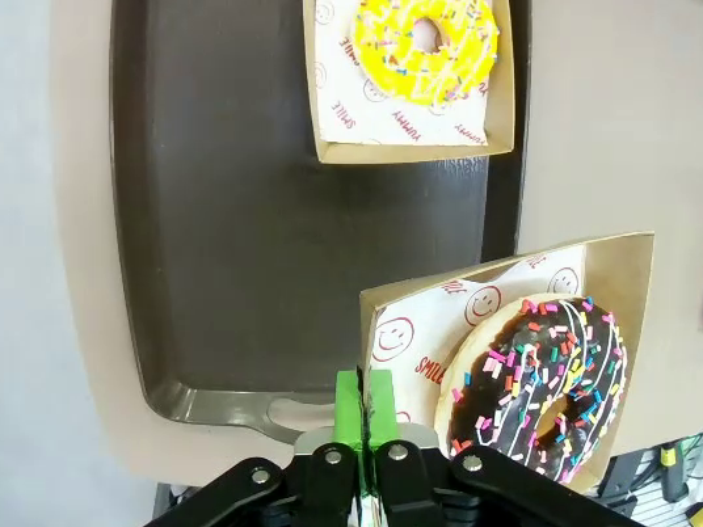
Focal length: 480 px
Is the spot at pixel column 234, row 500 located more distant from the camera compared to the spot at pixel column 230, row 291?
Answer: no
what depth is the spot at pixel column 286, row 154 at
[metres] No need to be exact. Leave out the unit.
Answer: 0.32
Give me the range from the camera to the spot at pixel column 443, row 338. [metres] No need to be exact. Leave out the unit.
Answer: 0.16
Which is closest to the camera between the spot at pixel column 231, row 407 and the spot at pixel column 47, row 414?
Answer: spot at pixel column 231, row 407
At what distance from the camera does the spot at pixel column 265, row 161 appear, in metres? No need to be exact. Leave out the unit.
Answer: 0.32
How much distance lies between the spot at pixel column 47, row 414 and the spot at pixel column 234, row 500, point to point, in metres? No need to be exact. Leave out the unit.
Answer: 1.73
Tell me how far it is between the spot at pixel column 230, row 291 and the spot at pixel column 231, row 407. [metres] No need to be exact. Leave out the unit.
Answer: 0.10
